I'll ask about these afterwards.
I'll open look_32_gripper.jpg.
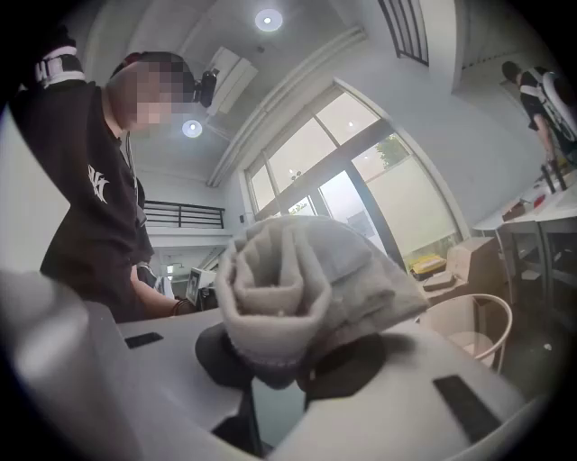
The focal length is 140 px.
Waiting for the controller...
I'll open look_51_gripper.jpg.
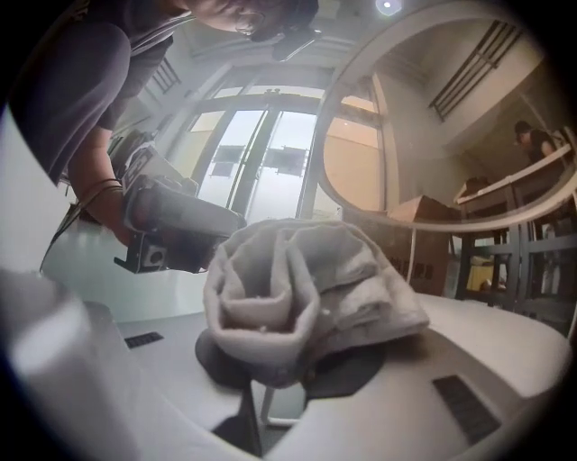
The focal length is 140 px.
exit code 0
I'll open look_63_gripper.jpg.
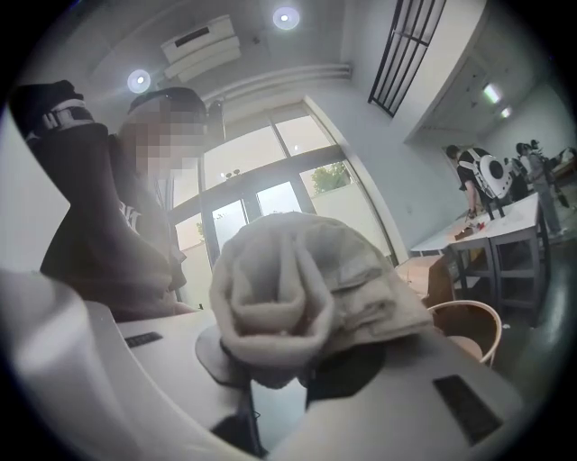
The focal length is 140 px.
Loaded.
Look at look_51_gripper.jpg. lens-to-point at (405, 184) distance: 127 cm
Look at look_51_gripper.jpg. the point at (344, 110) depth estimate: 177 cm
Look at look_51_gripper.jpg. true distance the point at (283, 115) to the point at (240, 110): 82 cm
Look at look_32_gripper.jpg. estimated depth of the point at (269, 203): 328 cm
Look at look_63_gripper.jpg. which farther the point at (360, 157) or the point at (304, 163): The point at (304, 163)
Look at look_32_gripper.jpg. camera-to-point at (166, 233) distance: 263 cm
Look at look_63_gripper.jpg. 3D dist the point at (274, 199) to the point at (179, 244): 194 cm
